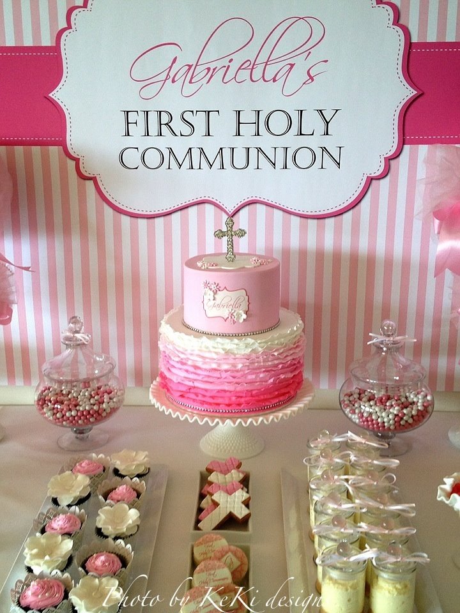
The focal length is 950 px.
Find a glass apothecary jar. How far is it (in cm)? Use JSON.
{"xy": [386, 391], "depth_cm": 150.4}
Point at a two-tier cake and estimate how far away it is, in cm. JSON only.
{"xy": [230, 336], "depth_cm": 140.9}
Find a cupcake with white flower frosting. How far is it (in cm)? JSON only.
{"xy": [47, 552], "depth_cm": 123.0}
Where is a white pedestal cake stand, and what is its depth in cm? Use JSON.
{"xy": [232, 426], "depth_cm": 152.4}
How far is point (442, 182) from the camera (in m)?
1.453
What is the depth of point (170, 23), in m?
1.506
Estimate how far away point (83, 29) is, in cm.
151.2
